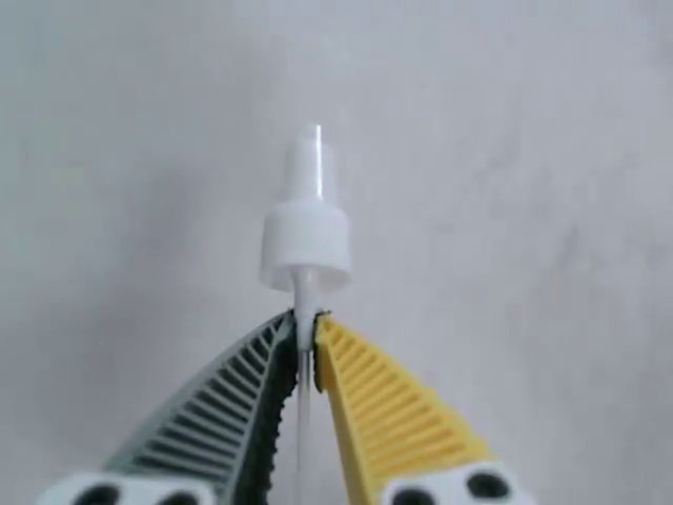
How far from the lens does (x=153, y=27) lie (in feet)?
0.693

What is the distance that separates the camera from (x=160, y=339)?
20.9 cm

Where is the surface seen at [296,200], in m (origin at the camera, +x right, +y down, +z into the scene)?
(-0.012, -0.015, 0.132)

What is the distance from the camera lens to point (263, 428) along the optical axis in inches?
3.75

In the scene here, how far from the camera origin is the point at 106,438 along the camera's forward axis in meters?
0.212

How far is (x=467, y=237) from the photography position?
0.682 ft

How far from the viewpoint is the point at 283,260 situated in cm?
12.6

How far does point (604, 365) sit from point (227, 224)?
0.571ft

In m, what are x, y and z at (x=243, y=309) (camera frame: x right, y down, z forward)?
(-0.042, 0.025, 0.210)

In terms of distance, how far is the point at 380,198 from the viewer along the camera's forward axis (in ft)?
0.690

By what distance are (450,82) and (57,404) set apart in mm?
225

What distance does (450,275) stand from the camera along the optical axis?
208 mm

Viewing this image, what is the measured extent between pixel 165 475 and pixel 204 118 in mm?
167

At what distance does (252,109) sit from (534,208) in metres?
0.131

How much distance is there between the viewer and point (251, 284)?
21.1 cm

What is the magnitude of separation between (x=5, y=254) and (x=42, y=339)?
4.1 centimetres

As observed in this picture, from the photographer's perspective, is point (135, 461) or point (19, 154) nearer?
point (135, 461)

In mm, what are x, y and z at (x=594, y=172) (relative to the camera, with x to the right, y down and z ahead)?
(111, -35, 206)

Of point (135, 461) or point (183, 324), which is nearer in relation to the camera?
point (135, 461)

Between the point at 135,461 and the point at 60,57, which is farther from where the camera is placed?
the point at 60,57

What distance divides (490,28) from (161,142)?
15.4 cm
